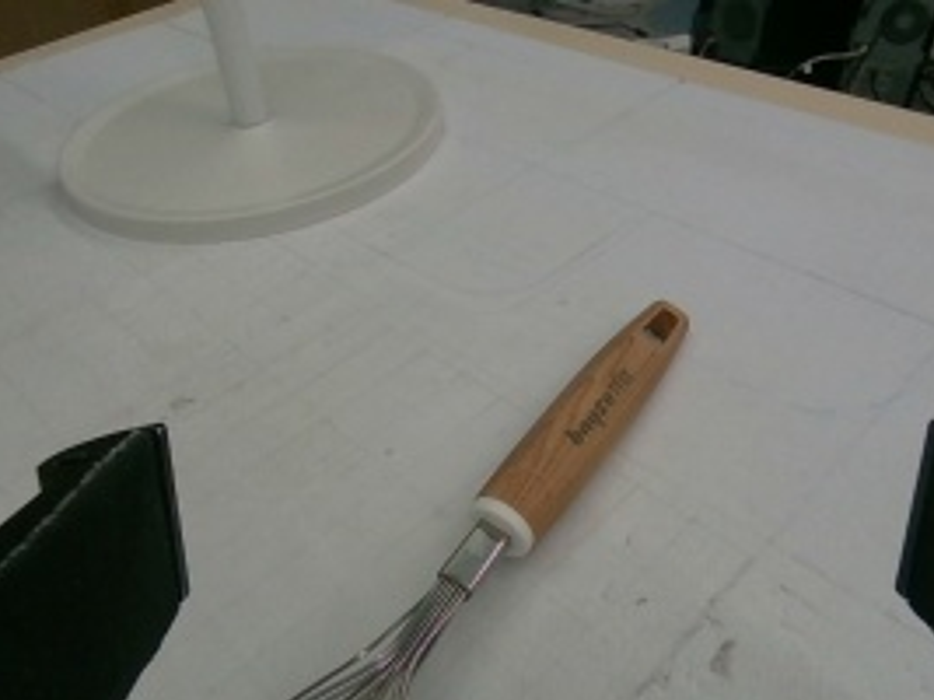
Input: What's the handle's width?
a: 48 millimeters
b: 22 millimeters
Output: b
